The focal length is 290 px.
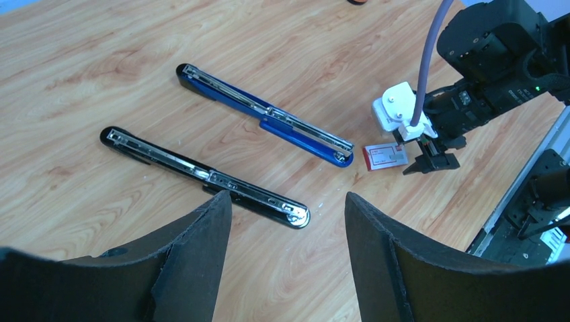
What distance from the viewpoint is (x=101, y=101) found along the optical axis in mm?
394

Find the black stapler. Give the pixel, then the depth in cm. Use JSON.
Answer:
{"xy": [202, 174], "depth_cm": 37.2}

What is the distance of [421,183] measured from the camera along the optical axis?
47.8cm

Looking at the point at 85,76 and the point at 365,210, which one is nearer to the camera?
the point at 365,210

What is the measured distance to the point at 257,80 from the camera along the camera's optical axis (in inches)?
18.20

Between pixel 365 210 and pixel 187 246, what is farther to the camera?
pixel 365 210

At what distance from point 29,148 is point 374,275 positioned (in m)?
0.441

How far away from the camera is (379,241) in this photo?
9.3 cm

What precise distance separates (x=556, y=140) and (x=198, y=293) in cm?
75.9

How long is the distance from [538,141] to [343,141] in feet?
1.441

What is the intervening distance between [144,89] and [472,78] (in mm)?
412

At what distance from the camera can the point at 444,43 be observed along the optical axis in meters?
0.282

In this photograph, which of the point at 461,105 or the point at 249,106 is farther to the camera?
the point at 249,106

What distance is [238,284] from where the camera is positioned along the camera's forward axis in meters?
0.367

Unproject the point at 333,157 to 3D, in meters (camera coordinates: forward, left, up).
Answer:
(0.442, -0.066, 0.009)

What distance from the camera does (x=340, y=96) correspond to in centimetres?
49.1

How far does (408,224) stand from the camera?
17.69 inches

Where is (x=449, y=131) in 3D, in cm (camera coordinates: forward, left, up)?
(34.3, -18.9, 3.8)

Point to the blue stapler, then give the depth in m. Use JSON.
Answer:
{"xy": [265, 116], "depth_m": 0.420}
